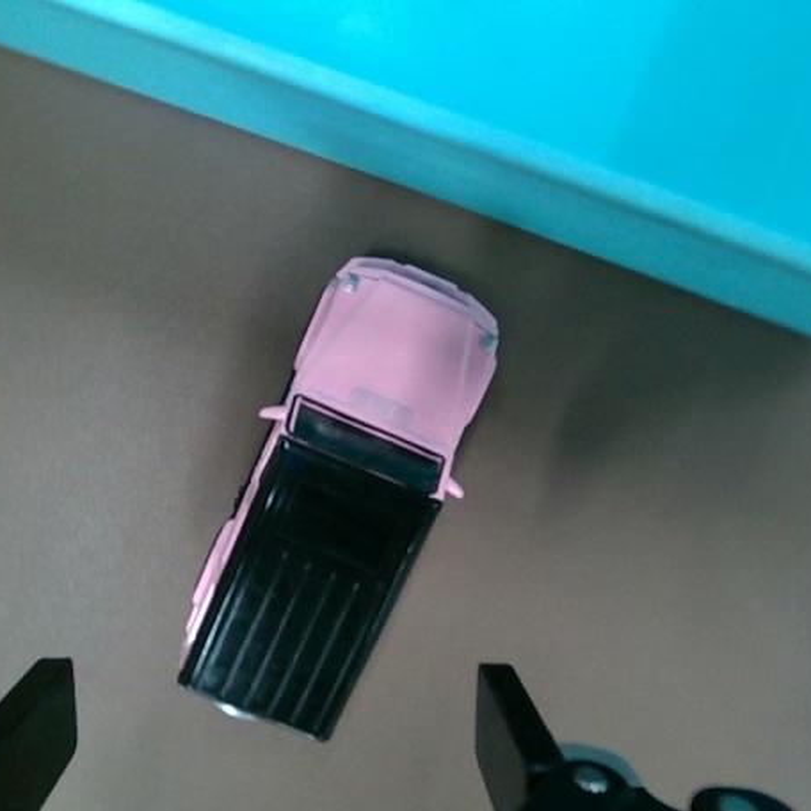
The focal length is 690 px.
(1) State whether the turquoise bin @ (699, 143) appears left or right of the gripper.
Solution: right
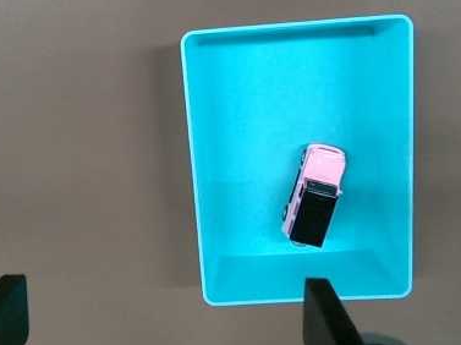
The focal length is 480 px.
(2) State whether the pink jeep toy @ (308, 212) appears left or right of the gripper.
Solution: right
